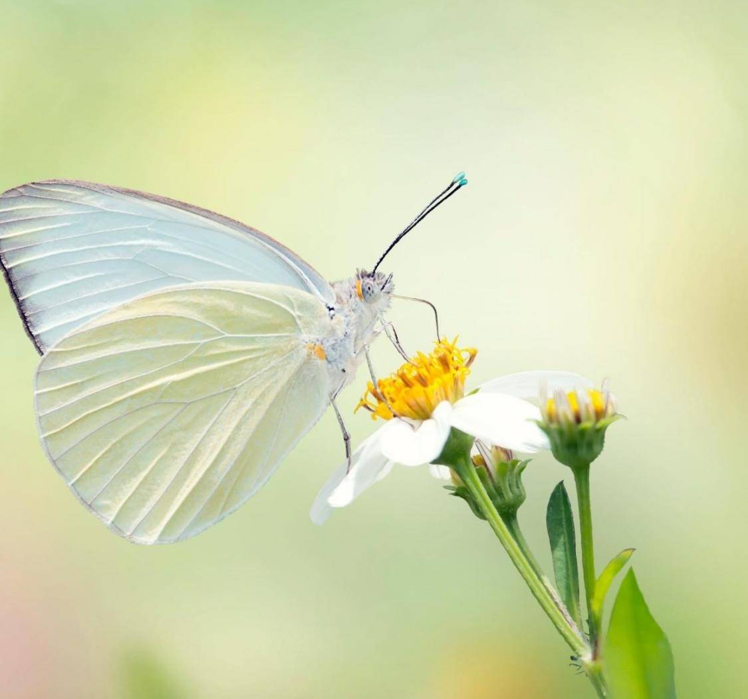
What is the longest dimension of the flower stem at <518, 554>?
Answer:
Roughly 1.9 centimetres.
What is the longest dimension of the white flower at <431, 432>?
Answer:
Roughly 2.7 centimetres.
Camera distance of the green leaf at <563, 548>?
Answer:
Roughly 10.2 centimetres from the viewpoint.
